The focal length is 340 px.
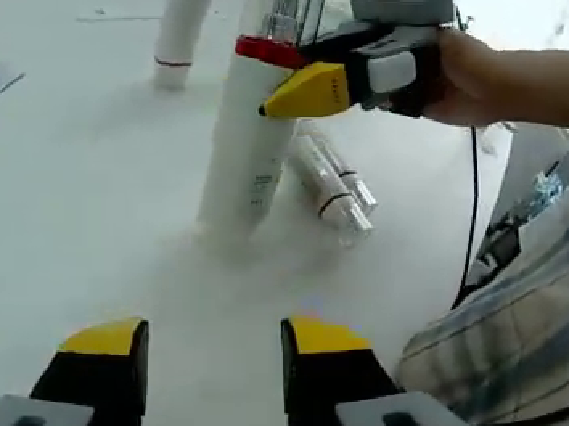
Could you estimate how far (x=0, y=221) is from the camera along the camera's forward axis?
17.1 cm

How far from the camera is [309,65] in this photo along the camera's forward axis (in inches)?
7.08

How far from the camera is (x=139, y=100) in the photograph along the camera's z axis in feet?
1.00

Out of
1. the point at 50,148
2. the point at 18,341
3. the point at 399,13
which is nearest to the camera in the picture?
the point at 18,341

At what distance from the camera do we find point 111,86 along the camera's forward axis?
0.30m

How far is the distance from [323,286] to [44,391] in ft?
0.75

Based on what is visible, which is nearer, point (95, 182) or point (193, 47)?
point (95, 182)

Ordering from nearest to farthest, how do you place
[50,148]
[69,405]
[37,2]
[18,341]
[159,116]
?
[69,405], [18,341], [50,148], [159,116], [37,2]

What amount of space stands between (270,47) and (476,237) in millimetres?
418

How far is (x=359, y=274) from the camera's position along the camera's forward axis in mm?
295

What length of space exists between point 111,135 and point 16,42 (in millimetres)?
216

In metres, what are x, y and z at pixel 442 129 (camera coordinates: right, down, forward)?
(0.348, -0.163, 0.661)

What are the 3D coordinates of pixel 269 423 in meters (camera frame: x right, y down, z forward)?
(-0.002, 0.132, 0.185)

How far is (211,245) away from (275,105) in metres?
0.12

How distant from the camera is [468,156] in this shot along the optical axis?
2.094ft

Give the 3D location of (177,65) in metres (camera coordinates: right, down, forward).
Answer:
(-0.108, -0.154, 0.318)

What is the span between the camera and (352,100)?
0.19 metres

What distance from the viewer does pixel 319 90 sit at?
17.1cm

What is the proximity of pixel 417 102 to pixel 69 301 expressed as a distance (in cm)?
28.7

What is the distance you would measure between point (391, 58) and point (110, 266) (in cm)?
21.6

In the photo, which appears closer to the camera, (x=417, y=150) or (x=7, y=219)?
(x=7, y=219)

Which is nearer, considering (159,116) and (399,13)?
(399,13)

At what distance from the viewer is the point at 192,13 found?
278mm
